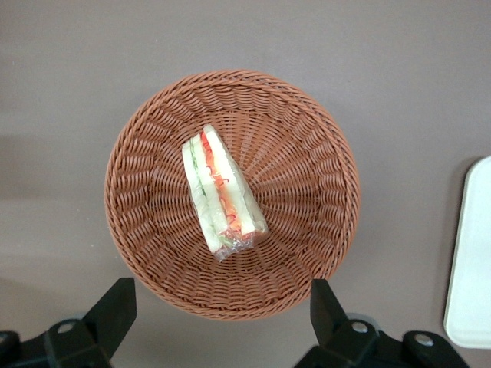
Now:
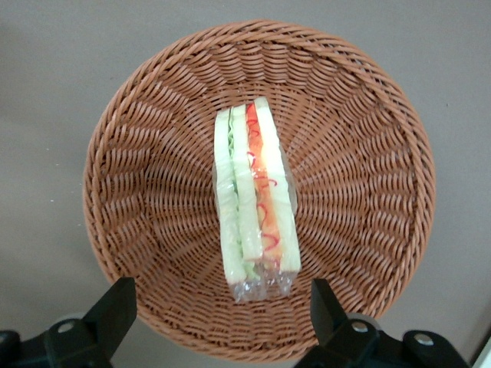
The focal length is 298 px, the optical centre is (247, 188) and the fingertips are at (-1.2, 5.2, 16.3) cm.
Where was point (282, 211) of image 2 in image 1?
[235, 197]
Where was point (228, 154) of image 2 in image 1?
[194, 172]
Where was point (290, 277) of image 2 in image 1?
[251, 237]
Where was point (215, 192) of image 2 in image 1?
[192, 199]
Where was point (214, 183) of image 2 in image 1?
[190, 193]
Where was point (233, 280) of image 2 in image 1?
[214, 250]
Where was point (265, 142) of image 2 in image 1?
[215, 156]
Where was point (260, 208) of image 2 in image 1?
[221, 199]
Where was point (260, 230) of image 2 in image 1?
[225, 214]
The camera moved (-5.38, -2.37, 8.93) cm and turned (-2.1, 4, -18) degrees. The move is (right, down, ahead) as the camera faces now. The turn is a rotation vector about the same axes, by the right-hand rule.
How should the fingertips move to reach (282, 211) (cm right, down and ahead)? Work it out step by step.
Match in image 1: (235, 197)
Lens distortion: small
Without the rotation = (235, 197) rotated by (2.1, -4, 18) degrees = (214, 179)
Shift in x = 214 − 282 = -68 px
Pixels from centre = 214 − 247 = -33 px
Depth = (focal length × move right − pixels from centre × move ahead) ÷ shift = (298 × (-5.38) − (-33) × 8.93) ÷ (-68) = (-1603.24 − (-294.69)) ÷ (-68) = -1308.55 ÷ (-68) = 19.2 cm
Right of the camera = (x − centre x) × depth ÷ focal length = (282 − 247) × 19.2 ÷ 298 = 2.3 cm
Down from the camera = (y − centre y) × depth ÷ focal length = (211 − 188) × 19.2 ÷ 298 = 1.5 cm
Offset = (right, down, depth) − fingertips = (2.3, 1.5, 19.2) − (-1.2, 5.2, 16.3) = (3.5, -3.7, 2.9) cm
If I closed now, would that point be between the fingertips? no
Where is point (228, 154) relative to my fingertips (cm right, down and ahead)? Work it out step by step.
Match in image 1: (194, 172)
Lens distortion: small
Without the rotation = (194, 172) rotated by (2.1, -4, 18) degrees = (182, 142)
Shift in x = 182 − 228 = -46 px
Pixels from centre = 182 − 247 = -65 px
Depth = (focal length × move right − pixels from centre × move ahead) ÷ shift = (298 × (-5.38) − (-65) × 8.93) ÷ (-46) = (-1603.24 − (-580.45)) ÷ (-46) = -1022.79 ÷ (-46) = 22.2 cm
Right of the camera = (x − centre x) × depth ÷ focal length = (228 − 247) × 22.2 ÷ 298 = -1.4 cm
Down from the camera = (y − centre y) × depth ÷ focal length = (154 − 188) × 22.2 ÷ 298 = -2.5 cm
Offset = (right, down, depth) − fingertips = (-1.4, -2.5, 22.2) − (-1.2, 5.2, 16.3) = (-0.2, -7.7, 5.9) cm
If I closed now, would that point be between the fingertips? no
